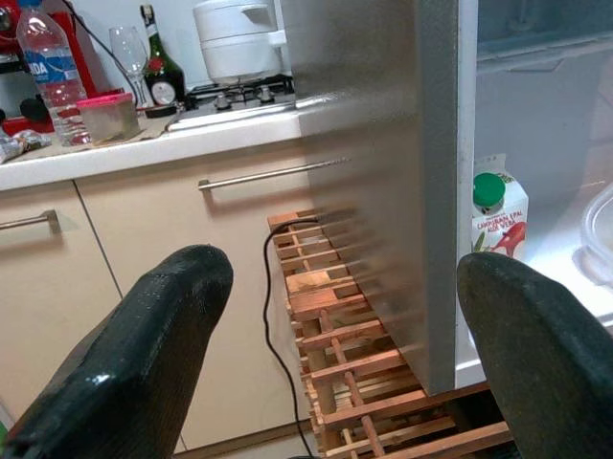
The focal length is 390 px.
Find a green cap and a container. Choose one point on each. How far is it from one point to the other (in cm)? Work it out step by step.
Green cap: at (488, 185), depth ≈ 33.6 cm
Container: at (109, 115), depth ≈ 62.0 cm
Difference in the image plane ≈ 50.0 cm
Depth difference = 62.0 − 33.6 = 28.4 cm
Straight-line distance = √(difference in the image plane² + depth difference²) = √(50.0² + 28.4²) = 57.5 cm
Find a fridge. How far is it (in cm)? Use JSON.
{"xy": [416, 90], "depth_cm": 20.9}
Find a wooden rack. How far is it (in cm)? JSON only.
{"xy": [371, 408], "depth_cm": 31.3}
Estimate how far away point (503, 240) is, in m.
0.346
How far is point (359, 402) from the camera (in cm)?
32.3
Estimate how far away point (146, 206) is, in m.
0.656
